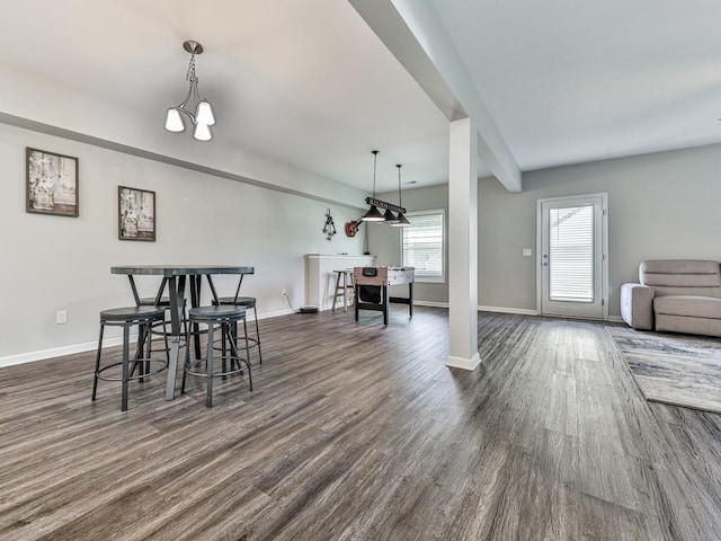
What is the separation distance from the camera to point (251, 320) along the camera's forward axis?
5.11 metres

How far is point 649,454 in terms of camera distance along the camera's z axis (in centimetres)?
161

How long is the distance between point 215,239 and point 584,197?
19.5ft

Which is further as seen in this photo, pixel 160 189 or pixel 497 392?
pixel 160 189

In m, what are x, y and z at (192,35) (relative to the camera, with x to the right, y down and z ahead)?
(-1.24, -1.73, 2.34)

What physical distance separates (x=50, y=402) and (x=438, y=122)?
440 centimetres

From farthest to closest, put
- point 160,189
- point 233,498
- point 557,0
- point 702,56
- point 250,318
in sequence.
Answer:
point 250,318
point 160,189
point 702,56
point 557,0
point 233,498

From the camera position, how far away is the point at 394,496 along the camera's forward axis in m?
1.33

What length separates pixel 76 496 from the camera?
4.32 ft

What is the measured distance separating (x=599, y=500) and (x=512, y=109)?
3.58 meters

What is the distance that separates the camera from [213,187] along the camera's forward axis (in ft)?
15.1

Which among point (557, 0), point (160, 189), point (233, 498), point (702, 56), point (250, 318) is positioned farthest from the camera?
point (250, 318)

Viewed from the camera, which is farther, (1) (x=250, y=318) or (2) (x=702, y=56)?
(1) (x=250, y=318)

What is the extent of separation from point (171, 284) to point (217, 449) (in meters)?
1.23

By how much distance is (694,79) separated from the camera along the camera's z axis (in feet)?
9.64

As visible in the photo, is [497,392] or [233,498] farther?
[497,392]

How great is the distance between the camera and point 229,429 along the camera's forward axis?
185 cm

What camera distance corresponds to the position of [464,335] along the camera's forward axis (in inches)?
116

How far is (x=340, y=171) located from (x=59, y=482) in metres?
5.38

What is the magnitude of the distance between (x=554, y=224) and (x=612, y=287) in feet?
4.44

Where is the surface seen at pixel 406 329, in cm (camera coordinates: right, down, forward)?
(65, 85, 456)

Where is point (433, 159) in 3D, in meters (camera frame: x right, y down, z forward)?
(1.19, -1.81, 5.21)

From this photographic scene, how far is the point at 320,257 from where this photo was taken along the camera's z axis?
19.9ft
